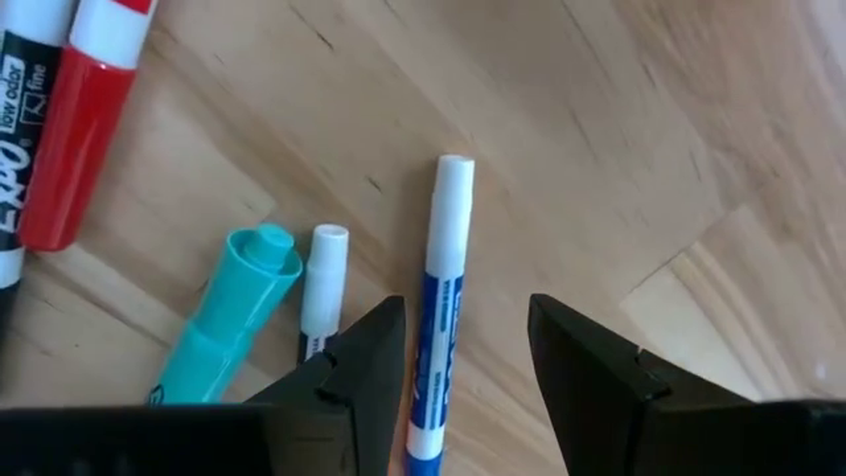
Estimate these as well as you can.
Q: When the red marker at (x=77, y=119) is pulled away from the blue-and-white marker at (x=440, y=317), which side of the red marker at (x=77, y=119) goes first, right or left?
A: Left
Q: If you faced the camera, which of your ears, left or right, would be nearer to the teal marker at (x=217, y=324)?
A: Right
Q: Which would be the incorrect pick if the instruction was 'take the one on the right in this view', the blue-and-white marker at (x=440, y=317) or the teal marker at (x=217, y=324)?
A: The teal marker
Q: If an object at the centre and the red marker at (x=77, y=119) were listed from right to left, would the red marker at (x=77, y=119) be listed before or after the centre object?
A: After
